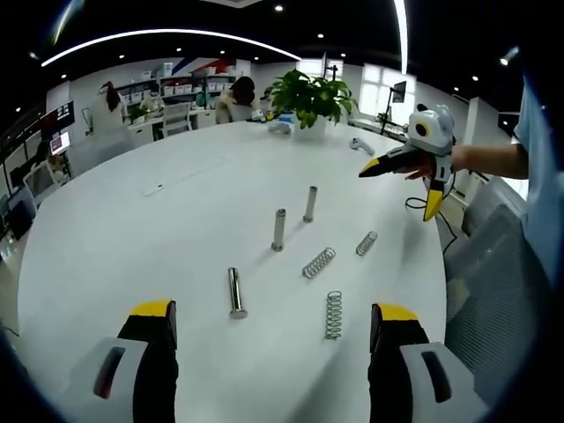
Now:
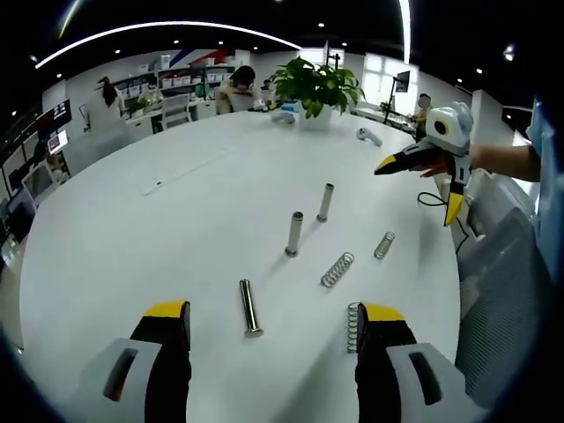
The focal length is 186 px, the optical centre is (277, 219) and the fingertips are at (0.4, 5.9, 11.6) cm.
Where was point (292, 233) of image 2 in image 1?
[276, 229]
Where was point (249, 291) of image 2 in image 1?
[236, 278]
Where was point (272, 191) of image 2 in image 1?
[264, 195]
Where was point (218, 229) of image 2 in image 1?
[212, 227]
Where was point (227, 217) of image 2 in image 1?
[220, 216]
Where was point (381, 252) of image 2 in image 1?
[363, 249]
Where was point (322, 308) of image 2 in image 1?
[303, 297]
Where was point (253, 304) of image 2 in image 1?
[239, 289]
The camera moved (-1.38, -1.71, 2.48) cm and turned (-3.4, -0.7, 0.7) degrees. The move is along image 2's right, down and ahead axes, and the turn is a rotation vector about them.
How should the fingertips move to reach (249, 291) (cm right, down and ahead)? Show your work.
Match in image 1: (236, 278)
Lens distortion: small
Without the rotation = (236, 278) rotated by (3.4, 0.7, -0.7) degrees = (240, 266)
Shift in y = 266 - 291 = -25 px
Pixels from centre = 266 - 219 = 47 px
Depth = (focal length · move down - pixels from centre · move ahead) / shift = (186 · (-1.71) - 47 · 2.48) / (-25) = (-318.06 - 116.56) / (-25) = -434.62 / (-25) = 17.4 cm
Right of the camera ≈ -2.7 cm
Down from the camera ≈ 7.2 cm
From the fingertips = (right, down, depth) - fingertips = (-2.7, 7.2, 17.4) - (0.4, 5.9, 11.6) = (-3.1, 1.3, 5.8) cm
Between the fingers? no
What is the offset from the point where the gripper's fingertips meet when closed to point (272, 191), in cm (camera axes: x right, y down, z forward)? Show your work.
Match in image 1: (264, 195)
Lens distortion: small
Without the rotation = (264, 195) rotated by (3.4, 0.7, -0.7) degrees = (266, 184)
Shift in y = 184 - 191 = -7 px, too small to triangulate
Depth ≈ 32.5 cm
Right of the camera = (x - centre x) · depth / focal length = (272 - 277) · 32.5 / 186 = -0.9 cm
Down from the camera = (y - centre y) · depth / focal length = (191 - 219) · 32.5 / 186 = -4.9 cm
From the fingertips = (right, down, depth) - fingertips = (-0.9, -4.9, 32.5) - (0.4, 5.9, 11.6) = (-1.3, -10.8, 20.9) cm
Between the fingers? no
